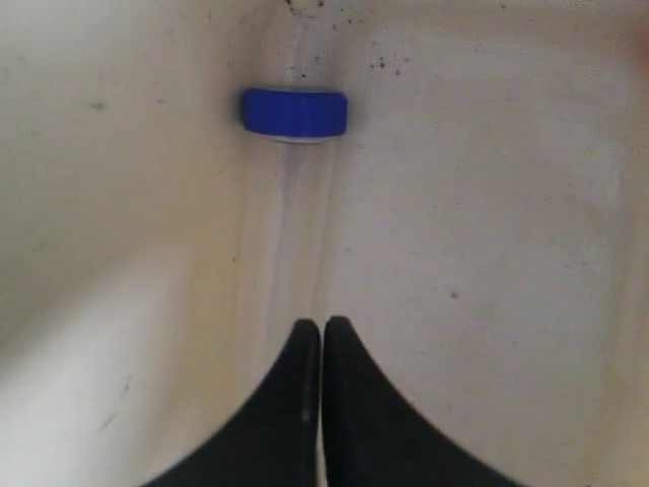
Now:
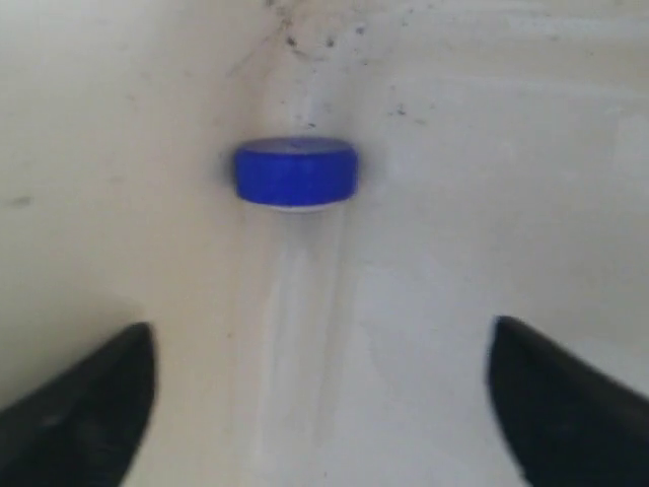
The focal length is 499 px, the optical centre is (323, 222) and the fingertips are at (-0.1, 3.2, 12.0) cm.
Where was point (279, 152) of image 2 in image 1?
[284, 91]
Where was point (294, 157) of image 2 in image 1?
[298, 95]
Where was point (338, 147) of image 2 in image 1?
[330, 92]
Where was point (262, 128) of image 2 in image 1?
[261, 76]
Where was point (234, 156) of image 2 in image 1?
[242, 96]
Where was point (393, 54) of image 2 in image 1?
[375, 13]
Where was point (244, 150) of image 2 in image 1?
[253, 89]
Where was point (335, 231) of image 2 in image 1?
[328, 163]
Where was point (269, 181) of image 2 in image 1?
[276, 114]
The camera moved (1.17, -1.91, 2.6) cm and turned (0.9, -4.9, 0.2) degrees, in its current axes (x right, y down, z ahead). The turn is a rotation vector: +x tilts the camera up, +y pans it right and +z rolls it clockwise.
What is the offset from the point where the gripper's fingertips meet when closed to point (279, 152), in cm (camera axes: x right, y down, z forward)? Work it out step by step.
In image 1: (284, 91)
Lens distortion: small
Without the rotation = (284, 91) rotated by (-0.9, 4.9, -0.2) degrees = (326, 100)
Shift in y = 100 - 152 = -52 px
Pixels from centre = 100 - 222 = -122 px
Depth = (focal length * move down - pixels from centre * move ahead) / shift = (499 * (-1.91) - (-122) * 2.6) / (-52) = (-953.09 - (-317.2)) / (-52) = -635.89 / (-52) = 12.2 cm
Right of the camera = (x - centre x) * depth / focal length = (279 - 323) * 12.2 / 499 = -1.1 cm
Down from the camera = (y - centre y) * depth / focal length = (152 - 222) * 12.2 / 499 = -1.7 cm
Offset = (right, down, depth) - fingertips = (-1.1, -1.7, 12.2) - (-0.1, 3.2, 12.0) = (-1.0, -4.9, 0.2) cm
Between the fingers? no
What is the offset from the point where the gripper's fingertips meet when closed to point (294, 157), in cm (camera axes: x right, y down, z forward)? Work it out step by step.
In image 1: (298, 95)
Lens distortion: small
Without the rotation = (298, 95) rotated by (-0.9, 4.9, -0.2) degrees = (340, 103)
Shift in y = 103 - 157 = -54 px
Pixels from centre = 103 - 222 = -119 px
Depth = (focal length * move down - pixels from centre * move ahead) / shift = (499 * (-1.91) - (-119) * 2.6) / (-54) = (-953.09 - (-309.4)) / (-54) = -643.69 / (-54) = 11.9 cm
Right of the camera = (x - centre x) * depth / focal length = (294 - 323) * 11.9 / 499 = -0.7 cm
Down from the camera = (y - centre y) * depth / focal length = (157 - 222) * 11.9 / 499 = -1.6 cm
Offset = (right, down, depth) - fingertips = (-0.7, -1.6, 11.9) - (-0.1, 3.2, 12.0) = (-0.6, -4.8, -0.1) cm
Between the fingers? no
